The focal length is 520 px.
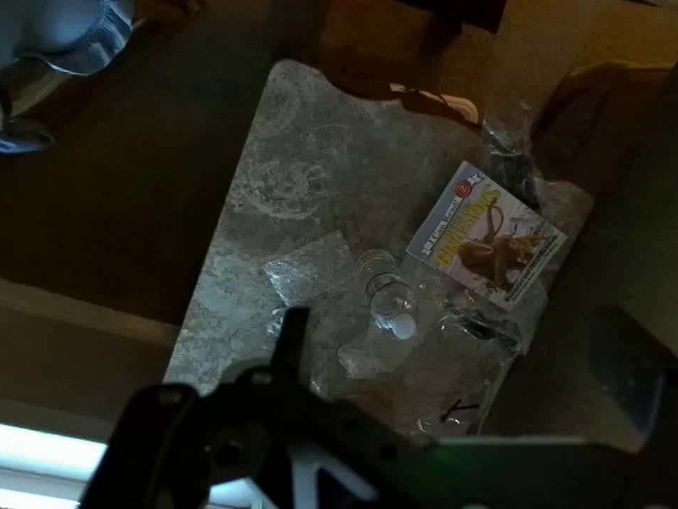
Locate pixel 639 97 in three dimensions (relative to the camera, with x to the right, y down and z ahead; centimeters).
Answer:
(61.6, -32.1, 104.5)

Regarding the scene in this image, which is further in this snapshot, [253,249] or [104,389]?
[104,389]

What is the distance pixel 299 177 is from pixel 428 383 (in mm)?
420

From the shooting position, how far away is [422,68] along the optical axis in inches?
49.23

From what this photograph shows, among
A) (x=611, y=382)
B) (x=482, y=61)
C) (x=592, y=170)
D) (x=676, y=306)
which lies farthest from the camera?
(x=482, y=61)

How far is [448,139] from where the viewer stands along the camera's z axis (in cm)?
73.6

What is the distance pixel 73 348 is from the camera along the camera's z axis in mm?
1210

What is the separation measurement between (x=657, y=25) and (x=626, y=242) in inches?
34.05

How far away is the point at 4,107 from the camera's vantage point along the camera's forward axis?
1.783ft

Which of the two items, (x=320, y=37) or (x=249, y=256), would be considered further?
(x=320, y=37)

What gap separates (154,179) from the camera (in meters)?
1.264

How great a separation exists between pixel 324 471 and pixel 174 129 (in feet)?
4.077

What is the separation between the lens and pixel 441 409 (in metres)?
0.909

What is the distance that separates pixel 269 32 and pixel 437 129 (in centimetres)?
62.9

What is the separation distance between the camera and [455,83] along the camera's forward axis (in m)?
1.272

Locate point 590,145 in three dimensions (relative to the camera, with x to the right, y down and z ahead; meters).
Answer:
(0.554, -0.241, 1.124)

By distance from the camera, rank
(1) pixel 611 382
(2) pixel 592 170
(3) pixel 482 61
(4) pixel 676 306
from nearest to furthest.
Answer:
(1) pixel 611 382 < (4) pixel 676 306 < (2) pixel 592 170 < (3) pixel 482 61

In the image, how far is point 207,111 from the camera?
4.012ft

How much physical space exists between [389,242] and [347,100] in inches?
8.47

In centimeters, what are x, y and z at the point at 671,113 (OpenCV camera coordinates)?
(47.9, -20.3, 73.3)

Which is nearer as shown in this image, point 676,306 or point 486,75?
point 676,306

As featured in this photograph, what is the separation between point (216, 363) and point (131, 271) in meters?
0.633

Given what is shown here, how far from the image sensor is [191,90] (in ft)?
3.940
